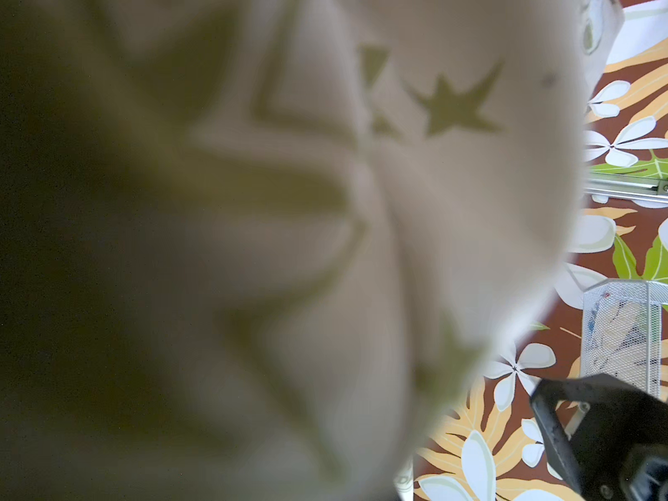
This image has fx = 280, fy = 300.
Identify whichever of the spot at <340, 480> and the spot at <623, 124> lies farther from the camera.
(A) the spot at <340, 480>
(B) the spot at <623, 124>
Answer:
(B)
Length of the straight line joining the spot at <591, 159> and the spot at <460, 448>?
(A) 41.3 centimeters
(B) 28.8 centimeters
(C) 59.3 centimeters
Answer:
(C)
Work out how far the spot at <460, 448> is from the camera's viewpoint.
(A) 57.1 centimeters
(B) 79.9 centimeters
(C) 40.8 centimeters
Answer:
(A)
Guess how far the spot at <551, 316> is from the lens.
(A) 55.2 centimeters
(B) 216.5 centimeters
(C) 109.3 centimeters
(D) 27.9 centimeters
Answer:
(A)
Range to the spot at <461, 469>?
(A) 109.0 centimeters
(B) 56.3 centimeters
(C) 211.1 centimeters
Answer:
(B)
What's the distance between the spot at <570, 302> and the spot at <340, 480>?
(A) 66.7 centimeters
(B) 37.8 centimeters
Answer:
(A)
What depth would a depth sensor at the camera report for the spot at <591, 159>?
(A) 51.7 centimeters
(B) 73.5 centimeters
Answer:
(A)
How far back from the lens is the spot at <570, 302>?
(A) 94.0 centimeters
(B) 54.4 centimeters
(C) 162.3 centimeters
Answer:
(B)
